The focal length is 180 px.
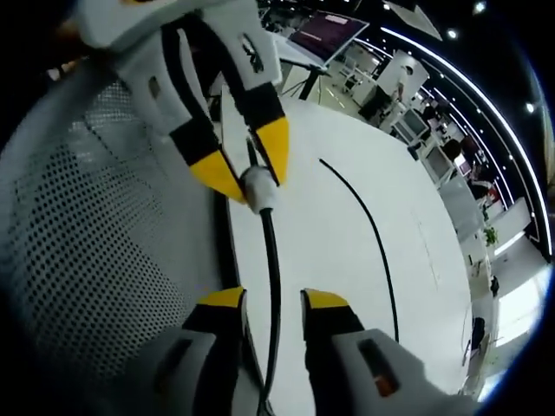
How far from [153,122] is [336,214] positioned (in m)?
0.328

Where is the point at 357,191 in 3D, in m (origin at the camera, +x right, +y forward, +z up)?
(0.191, 0.407, 0.044)

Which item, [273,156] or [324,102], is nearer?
[273,156]

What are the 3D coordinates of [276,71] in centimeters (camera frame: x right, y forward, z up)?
(-0.1, 7.9, 7.6)

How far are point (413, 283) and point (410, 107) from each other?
2.878 metres

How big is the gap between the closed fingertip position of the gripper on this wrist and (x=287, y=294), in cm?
12.2

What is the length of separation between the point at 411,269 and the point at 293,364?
1.215 feet

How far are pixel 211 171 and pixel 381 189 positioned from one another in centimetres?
49.8

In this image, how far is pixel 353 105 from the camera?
11.586 feet

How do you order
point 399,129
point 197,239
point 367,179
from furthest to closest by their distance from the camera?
point 399,129 > point 367,179 > point 197,239

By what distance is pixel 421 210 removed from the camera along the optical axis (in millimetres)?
542

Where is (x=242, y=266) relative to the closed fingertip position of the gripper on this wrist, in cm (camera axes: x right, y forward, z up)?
(-5.0, 10.6, -1.3)

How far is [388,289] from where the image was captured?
302 millimetres

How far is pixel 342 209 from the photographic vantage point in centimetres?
35.7

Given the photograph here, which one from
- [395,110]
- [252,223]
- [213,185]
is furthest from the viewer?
[395,110]

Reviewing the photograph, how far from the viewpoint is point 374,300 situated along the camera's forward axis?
0.278 m

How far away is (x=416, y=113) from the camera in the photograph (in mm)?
1851

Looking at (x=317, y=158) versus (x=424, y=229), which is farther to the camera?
(x=424, y=229)

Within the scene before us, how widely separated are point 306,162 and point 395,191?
336 mm

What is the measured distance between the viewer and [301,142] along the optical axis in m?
0.417

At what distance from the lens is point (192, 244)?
0.223 m

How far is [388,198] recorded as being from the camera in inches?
18.01

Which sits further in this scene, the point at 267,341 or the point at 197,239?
the point at 197,239

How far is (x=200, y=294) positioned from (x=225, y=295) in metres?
0.135

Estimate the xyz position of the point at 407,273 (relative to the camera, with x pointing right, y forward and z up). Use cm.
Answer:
(31.7, 34.6, -15.5)

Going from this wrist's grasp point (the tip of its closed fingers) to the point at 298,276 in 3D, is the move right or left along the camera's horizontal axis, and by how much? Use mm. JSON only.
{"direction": "right", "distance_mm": 27}

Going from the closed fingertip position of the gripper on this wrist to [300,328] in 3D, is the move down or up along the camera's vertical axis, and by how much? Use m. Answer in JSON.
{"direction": "down", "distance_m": 0.101}
